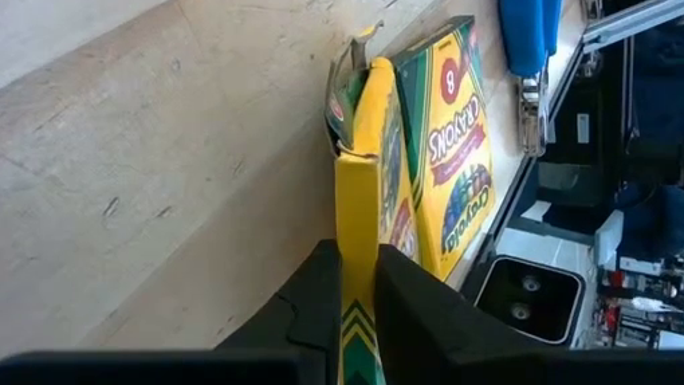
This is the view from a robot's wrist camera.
Distance, the point at column 478, row 128 to the crayon box at column 361, row 180?
14 cm
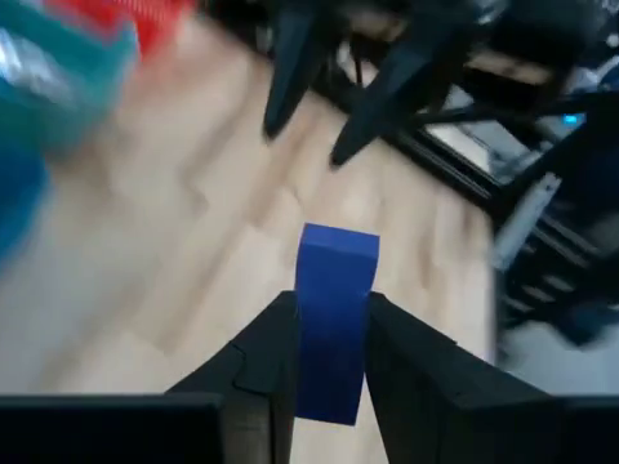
Distance, the point at column 114, row 123 to the small eraser block at column 335, row 309?
39 cm
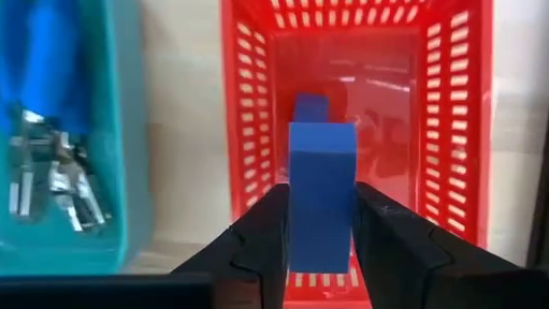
Distance, the teal bin at column 128, row 145 to the blue eraser block at column 321, row 206?
12 cm
